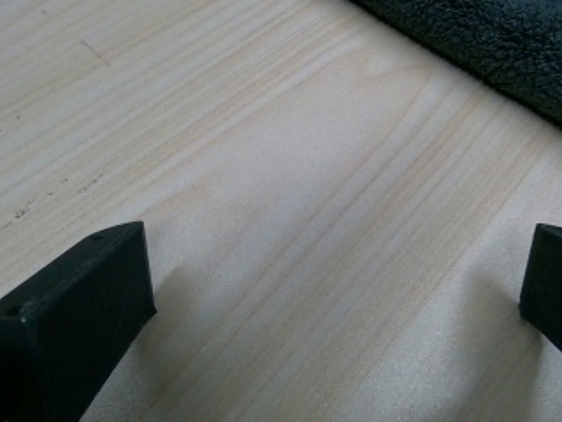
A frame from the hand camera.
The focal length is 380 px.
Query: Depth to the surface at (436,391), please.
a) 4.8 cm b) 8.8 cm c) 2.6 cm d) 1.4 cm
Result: b)
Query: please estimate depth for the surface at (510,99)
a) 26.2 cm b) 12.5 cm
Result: b)
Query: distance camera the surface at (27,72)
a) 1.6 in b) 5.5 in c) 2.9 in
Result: b)
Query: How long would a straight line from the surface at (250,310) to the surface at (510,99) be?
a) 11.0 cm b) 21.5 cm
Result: a)
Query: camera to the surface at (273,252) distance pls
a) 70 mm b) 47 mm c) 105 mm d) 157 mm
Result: c)
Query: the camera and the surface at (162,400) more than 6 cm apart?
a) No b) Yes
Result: b)
